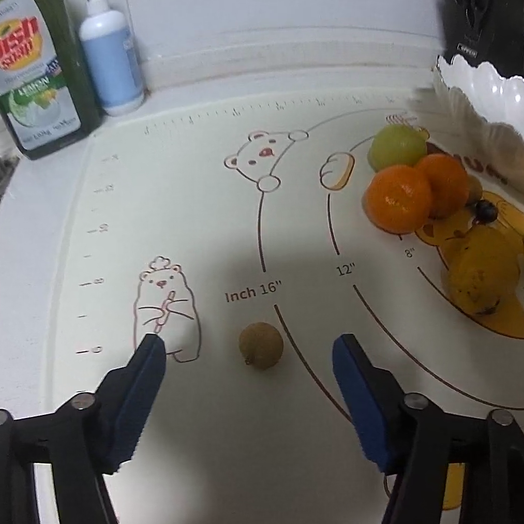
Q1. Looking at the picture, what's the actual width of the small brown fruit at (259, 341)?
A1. 2.1 centimetres

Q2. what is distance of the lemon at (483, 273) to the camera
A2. 14.4 centimetres

